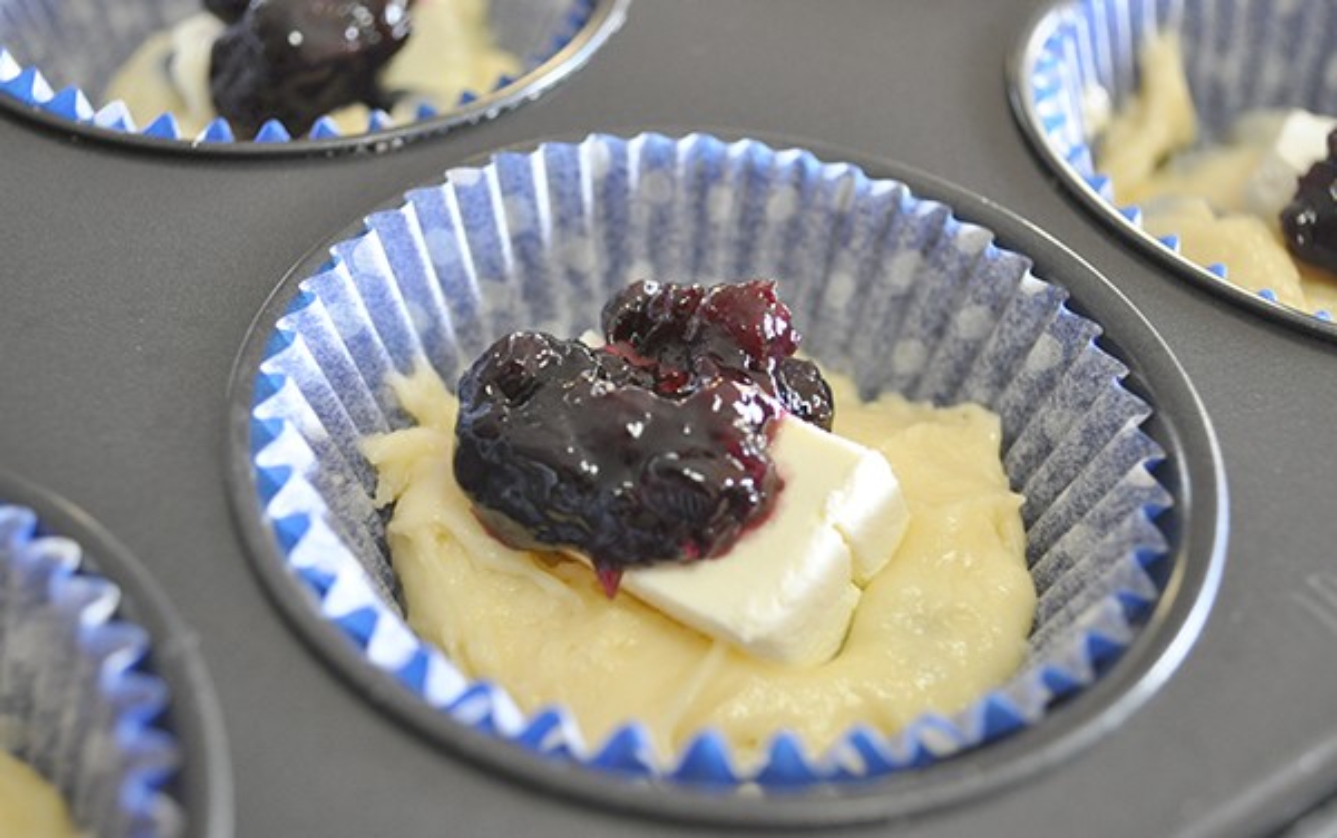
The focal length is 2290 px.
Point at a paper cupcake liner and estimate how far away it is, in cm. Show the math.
Location: (850, 322)
Edges: (261, 335), (1157, 455)
Apparent size = √((1157 − 261)² + (455 − 335)²) = 904 px
Actual size ≈ 7.2 cm
Depth = focal length × actual size ÷ apparent size = 2290 × 7.2 ÷ 904 = 18.2 cm
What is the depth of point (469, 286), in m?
0.191
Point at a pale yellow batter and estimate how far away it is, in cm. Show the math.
Location: (705, 678)
Edges: (404, 591), (1032, 598)
Apparent size = √((1032 − 404)² + (598 − 591)²) = 628 px
Actual size ≈ 4.6 cm
Depth = focal length × actual size ÷ apparent size = 2290 × 4.6 ÷ 628 = 16.8 cm
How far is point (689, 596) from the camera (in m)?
0.163
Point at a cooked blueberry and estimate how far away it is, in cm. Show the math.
Location: (609, 455)
Edges: (457, 422), (774, 491)
Apparent size = √((774 − 457)² + (491 − 422)²) = 324 px
Actual size ≈ 2.3 cm
Depth = focal length × actual size ÷ apparent size = 2290 × 2.3 ÷ 324 = 16.3 cm
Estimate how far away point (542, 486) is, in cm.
16.3
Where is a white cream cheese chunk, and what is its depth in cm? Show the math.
Location: (792, 553)
Edges: (703, 631), (890, 466)
Apparent size = √((890 − 703)² + (631 − 466)²) = 249 px
Actual size ≈ 1.8 cm
Depth = focal length × actual size ÷ apparent size = 2290 × 1.8 ÷ 249 = 16.6 cm
